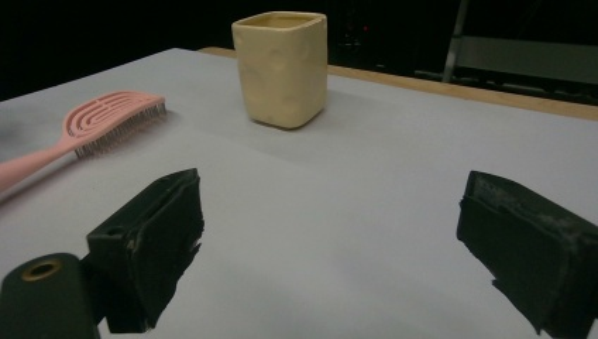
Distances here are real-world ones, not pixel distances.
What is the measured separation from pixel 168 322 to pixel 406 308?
139mm

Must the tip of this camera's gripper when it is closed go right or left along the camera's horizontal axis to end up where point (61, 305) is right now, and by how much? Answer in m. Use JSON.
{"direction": "left", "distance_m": 0.048}

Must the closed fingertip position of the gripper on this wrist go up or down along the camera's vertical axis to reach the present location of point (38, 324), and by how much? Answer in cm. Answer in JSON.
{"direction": "down", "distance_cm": 1.7}

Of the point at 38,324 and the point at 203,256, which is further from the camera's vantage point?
the point at 203,256

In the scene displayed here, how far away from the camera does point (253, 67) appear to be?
12.57 inches

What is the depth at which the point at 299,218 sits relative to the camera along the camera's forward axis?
24.0cm

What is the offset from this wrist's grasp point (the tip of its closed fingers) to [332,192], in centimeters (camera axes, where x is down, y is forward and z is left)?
(1.4, 14.9, -2.0)

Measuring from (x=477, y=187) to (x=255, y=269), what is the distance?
0.16 meters

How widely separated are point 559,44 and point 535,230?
174.7 cm

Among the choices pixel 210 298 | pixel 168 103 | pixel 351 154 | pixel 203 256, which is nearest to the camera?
pixel 210 298

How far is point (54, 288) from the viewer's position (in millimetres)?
54

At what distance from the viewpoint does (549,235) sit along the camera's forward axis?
6.2 centimetres

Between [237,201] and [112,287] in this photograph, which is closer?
[112,287]

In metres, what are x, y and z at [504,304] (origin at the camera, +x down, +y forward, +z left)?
(0.078, 0.175, -0.119)

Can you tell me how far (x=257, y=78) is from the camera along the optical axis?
325mm

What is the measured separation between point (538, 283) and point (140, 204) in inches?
3.59

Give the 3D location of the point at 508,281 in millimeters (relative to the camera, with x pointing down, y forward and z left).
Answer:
(27, 74, -51)

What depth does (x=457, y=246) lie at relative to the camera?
0.686 feet

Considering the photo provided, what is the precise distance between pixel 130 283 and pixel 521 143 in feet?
1.16

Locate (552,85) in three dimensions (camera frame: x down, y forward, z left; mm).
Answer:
(-388, 1412, -1178)

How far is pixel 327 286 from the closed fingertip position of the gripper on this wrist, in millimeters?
104

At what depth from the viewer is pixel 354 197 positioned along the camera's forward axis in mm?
256

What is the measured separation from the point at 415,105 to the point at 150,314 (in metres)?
0.38

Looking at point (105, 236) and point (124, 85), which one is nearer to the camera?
point (105, 236)

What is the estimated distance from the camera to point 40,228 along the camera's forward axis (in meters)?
0.25

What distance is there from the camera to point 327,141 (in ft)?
1.07

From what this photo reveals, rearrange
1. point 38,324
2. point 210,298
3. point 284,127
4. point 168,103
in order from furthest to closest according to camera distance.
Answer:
point 168,103, point 284,127, point 210,298, point 38,324
